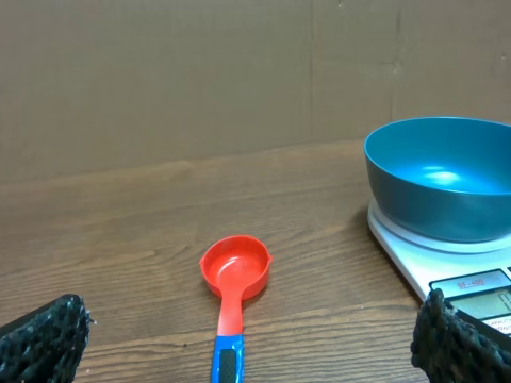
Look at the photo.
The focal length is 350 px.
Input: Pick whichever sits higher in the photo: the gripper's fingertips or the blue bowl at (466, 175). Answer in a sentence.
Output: In the photo, the blue bowl at (466, 175) appears higher than the gripper's fingertips.
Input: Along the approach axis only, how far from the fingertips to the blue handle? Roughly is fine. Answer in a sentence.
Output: For the fingertips to be even with the blue handle, the arm must advance 0.11 meters.
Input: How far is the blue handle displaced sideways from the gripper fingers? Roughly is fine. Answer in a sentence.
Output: The off-center distance of the blue handle from the gripper centerline is 0.02 meters left.
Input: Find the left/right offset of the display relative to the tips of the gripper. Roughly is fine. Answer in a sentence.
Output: The horizontal offset in the image from the tool tip to the display is 0.19 meters right.
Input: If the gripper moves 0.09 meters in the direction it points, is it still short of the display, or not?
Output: yes
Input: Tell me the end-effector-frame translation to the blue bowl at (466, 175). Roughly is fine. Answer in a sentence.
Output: The gripper should go 0.23 meters right, 0.08 meters down and 0.28 meters forward.
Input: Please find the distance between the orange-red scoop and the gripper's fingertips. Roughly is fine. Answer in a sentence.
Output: From the end effector fingertips to the orange-red scoop it is 0.25 meters.
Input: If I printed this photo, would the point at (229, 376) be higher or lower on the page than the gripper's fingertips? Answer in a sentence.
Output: The point at (229, 376) is lower in the photo.
